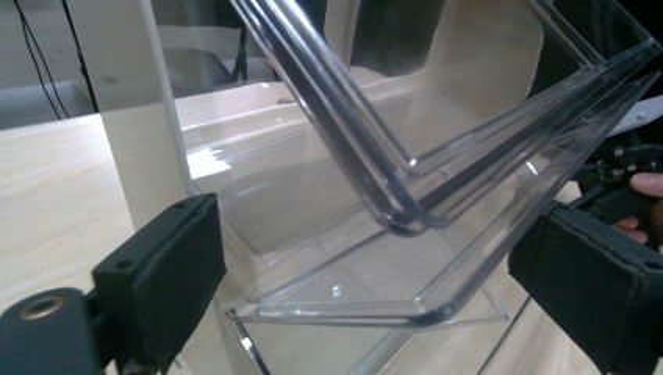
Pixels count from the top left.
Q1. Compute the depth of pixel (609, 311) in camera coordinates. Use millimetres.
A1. ~64 mm

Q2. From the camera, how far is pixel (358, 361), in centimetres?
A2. ~23.2 cm

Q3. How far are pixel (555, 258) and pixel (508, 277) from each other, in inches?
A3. ~10.7 in

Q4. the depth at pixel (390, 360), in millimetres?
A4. ~237 mm

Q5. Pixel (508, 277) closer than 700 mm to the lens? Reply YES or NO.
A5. YES

